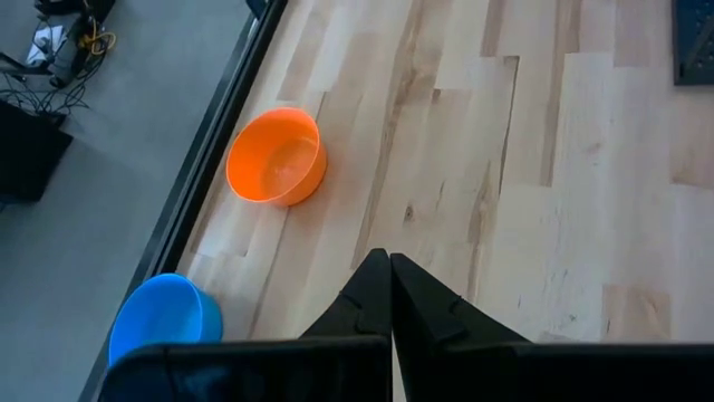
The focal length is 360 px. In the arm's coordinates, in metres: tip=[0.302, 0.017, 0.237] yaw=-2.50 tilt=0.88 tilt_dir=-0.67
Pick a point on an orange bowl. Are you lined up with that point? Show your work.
Orange bowl: at (277, 169)
Spot straight below the gripper: (455, 352)
Offset right in the picture: about -0.192 m
Offset up in the picture: about 0.219 m
Picture right, in the arm's axes = (cos(yaw), sin(yaw)) = (cos(-2.50), sin(-2.50)) = (-0.801, -0.598)
Picture up, in the arm's axes = (-sin(yaw), cos(yaw)) = (0.598, -0.801)
Move = offset right * picture right + offset up * picture up = -0.192 * (-0.801, -0.598) + 0.219 * (0.598, -0.801) = (0.285, -0.061) m
Goal = tip + move = (0.302, 0.017) + (0.285, -0.061) = (0.587, -0.044) m
Length of the move = sqrt(0.285^2 + (-0.061)^2) = 0.291 m
Lined up (within 0.02 m)? 0.291 >= 0.02, so no
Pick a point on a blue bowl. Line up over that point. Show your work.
Blue bowl: at (167, 318)
Spot straight below the gripper: (455, 352)
Offset right in the picture: about -0.319 m
Offset up in the picture: about 0.046 m
Picture right, in the arm's axes = (cos(yaw), sin(yaw)) = (cos(-2.50), sin(-2.50)) = (-0.801, -0.598)
Picture up, in the arm's axes = (-sin(yaw), cos(yaw)) = (0.598, -0.801)
Move = offset right * picture right + offset up * picture up = -0.319 * (-0.801, -0.598) + 0.046 * (0.598, -0.801) = (0.283, 0.154) m
Goal = tip + move = (0.302, 0.017) + (0.283, 0.154) = (0.585, 0.171) m
Length of the move = sqrt(0.283^2 + 0.154^2) = 0.322 m
Lined up already (within 0.02 m)? 0.322 >= 0.02, so no
